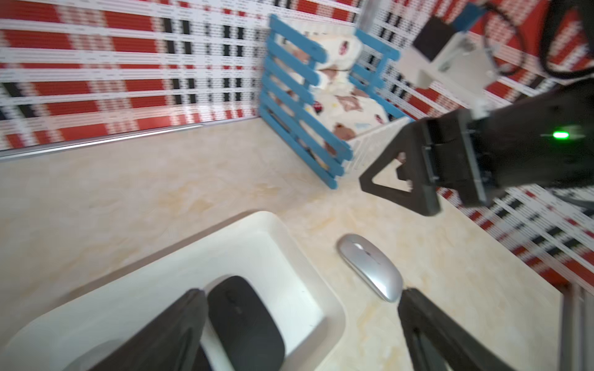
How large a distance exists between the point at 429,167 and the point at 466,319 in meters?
0.33

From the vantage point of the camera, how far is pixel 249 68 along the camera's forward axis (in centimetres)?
52.7

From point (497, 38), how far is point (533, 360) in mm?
560

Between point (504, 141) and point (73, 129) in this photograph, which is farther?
point (73, 129)

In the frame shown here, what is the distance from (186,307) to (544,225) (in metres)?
0.68

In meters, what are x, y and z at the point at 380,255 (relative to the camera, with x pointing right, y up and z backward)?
(0.133, -0.110, -0.338)

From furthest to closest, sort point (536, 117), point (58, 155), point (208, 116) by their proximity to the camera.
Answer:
point (208, 116)
point (58, 155)
point (536, 117)

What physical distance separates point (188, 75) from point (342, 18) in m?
0.45

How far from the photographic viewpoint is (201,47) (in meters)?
0.44

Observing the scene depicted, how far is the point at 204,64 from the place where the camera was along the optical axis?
0.46 meters

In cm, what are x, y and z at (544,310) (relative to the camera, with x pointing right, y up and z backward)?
(45.3, -22.1, -38.2)

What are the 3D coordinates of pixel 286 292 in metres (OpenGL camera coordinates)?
(-0.018, -0.142, -0.288)

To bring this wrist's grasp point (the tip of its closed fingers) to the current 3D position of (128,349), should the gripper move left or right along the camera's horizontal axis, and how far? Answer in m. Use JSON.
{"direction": "left", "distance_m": 0.050}

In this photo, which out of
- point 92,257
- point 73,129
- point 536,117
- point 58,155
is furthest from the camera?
point 73,129

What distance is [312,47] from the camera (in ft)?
1.24

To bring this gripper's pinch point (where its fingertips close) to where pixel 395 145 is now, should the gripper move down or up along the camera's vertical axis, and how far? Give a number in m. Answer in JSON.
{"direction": "up", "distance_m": 0.081}

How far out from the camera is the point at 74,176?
0.33 metres

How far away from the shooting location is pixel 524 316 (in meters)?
0.36

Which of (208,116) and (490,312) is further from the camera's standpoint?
(208,116)

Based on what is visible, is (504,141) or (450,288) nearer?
(504,141)

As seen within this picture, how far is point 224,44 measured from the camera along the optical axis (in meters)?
0.46

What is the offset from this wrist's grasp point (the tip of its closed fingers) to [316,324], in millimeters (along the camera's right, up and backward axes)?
(22, -122, -175)

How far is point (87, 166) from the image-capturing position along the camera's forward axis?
34.4 cm

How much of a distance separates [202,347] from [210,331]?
2.9 cm

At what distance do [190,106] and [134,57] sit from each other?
13.2cm

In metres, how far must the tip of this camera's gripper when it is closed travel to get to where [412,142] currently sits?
0.14

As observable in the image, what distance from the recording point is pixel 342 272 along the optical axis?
0.33m
